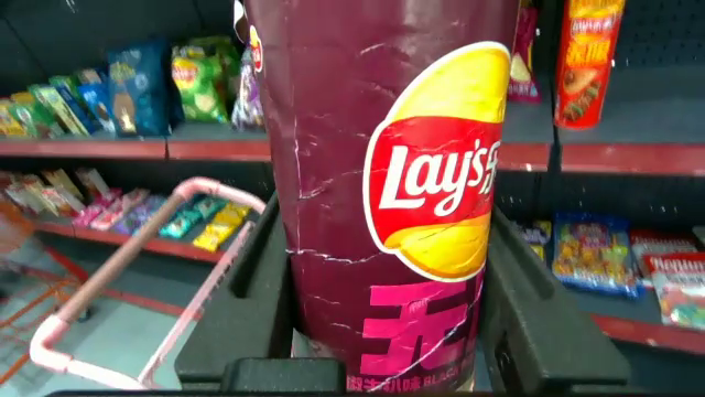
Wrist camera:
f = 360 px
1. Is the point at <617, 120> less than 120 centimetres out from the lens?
Yes
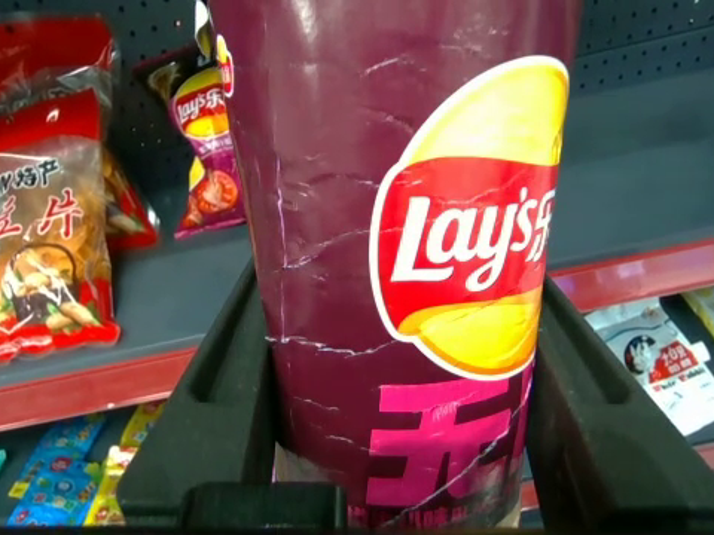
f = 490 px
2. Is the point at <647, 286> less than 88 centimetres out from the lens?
Yes
